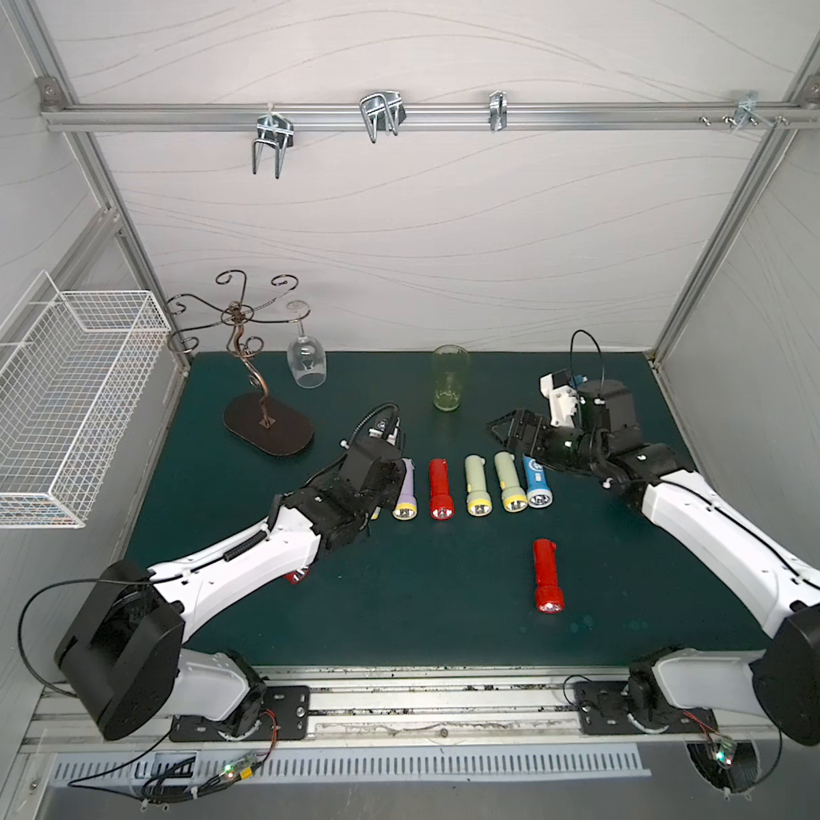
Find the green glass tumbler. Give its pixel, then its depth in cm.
(448, 362), 106.0 cm
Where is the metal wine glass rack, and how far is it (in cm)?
(239, 317), 86.4 cm
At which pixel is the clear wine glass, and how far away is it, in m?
(308, 357), 0.915 m
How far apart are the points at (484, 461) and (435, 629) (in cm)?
33.9
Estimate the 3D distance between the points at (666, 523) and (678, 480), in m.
0.050
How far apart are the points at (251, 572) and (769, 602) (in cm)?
48.4
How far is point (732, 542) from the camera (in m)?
0.489
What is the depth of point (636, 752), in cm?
72.4
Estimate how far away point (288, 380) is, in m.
0.957
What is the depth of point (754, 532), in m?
0.497
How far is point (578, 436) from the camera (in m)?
0.703
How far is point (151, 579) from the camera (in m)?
0.451
